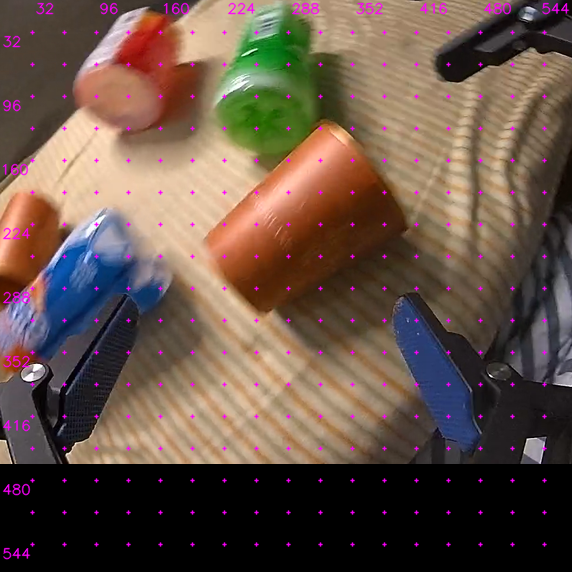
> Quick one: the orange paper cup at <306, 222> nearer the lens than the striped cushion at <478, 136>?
yes
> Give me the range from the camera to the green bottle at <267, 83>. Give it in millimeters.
196
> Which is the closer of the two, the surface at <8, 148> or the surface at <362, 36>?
surface at <362, 36>
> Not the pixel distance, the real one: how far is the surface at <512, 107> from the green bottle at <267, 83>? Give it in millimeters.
180
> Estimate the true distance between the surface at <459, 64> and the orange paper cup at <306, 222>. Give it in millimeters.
93
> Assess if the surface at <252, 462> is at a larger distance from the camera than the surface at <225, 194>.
no
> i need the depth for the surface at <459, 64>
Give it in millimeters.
121
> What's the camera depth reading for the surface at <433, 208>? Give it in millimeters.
203
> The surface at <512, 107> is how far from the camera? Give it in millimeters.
217
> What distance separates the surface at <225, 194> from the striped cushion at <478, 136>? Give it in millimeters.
179
